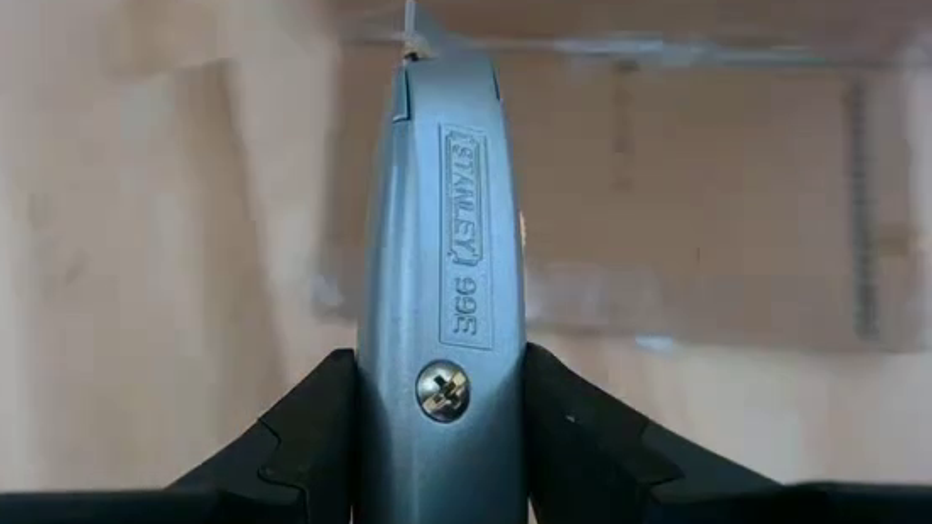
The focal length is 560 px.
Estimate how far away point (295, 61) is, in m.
0.206
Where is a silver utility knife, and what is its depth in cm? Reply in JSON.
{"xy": [443, 487], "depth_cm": 8.6}
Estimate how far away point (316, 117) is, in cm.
20.2
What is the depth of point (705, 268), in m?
0.195
